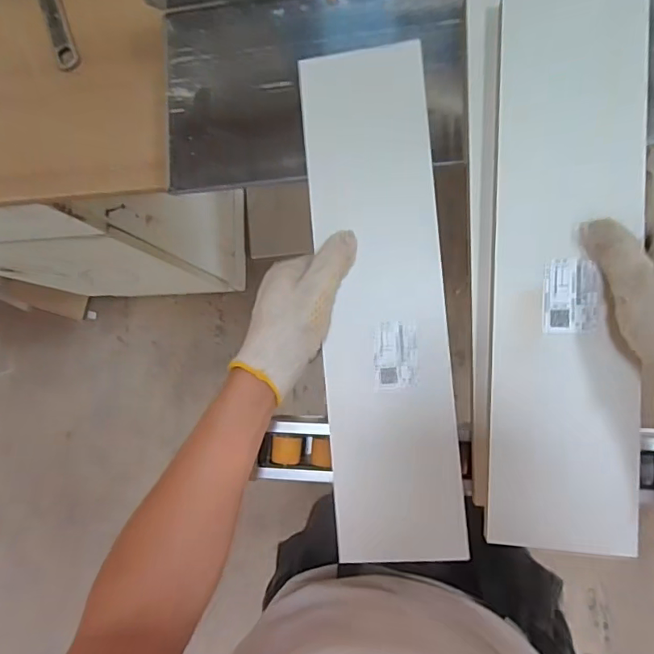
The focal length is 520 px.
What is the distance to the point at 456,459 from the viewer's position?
0.436 metres

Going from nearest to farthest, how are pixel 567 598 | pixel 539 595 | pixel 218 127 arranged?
pixel 218 127
pixel 539 595
pixel 567 598

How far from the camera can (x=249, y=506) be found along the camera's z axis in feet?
4.325

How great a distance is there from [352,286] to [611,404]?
0.740 feet

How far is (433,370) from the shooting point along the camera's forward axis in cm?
44.4

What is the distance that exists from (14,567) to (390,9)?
198.0 cm

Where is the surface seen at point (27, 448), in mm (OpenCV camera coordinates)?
(-1025, 419, 1694)

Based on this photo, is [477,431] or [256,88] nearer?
[477,431]

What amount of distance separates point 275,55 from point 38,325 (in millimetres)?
1504

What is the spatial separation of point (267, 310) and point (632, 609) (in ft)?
4.534

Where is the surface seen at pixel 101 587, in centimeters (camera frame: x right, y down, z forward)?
(-17.2, 19.8, 37.3)

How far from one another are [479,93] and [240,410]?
0.336m

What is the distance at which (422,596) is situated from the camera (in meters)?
0.453

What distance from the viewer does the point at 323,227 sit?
1.535ft

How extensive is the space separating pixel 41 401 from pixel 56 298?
37.9 cm

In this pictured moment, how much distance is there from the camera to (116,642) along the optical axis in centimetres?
33.9

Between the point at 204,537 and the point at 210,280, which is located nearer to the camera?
the point at 204,537

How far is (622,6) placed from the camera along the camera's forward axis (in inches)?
17.11

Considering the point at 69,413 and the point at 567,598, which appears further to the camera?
the point at 69,413

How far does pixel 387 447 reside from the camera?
0.445 meters

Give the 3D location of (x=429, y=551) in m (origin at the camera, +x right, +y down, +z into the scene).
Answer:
(0.085, 0.190, 0.428)

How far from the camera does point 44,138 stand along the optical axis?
1.943 ft

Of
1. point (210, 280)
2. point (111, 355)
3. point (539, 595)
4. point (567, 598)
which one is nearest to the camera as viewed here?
point (539, 595)
